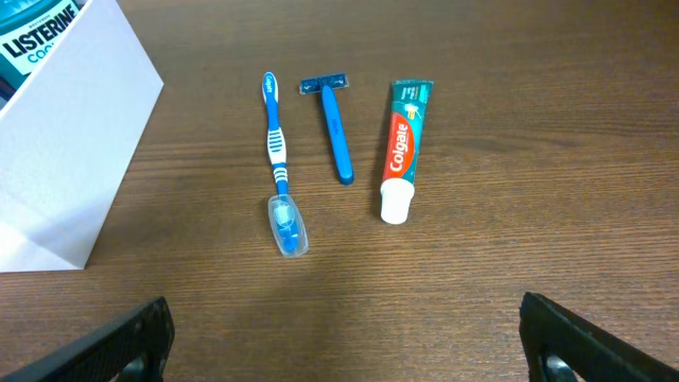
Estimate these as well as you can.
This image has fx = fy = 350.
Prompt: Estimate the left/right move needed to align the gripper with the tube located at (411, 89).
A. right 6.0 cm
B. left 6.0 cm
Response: A. right 6.0 cm

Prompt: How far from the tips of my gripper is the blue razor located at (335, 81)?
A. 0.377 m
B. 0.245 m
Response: B. 0.245 m

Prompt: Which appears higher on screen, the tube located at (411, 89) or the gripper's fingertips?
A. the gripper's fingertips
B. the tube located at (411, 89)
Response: B. the tube located at (411, 89)

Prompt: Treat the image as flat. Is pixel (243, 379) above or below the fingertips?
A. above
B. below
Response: B. below

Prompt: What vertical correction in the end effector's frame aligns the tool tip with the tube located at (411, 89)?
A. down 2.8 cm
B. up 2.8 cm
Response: B. up 2.8 cm

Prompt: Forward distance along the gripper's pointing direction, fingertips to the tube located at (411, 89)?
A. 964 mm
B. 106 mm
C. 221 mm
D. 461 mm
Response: C. 221 mm

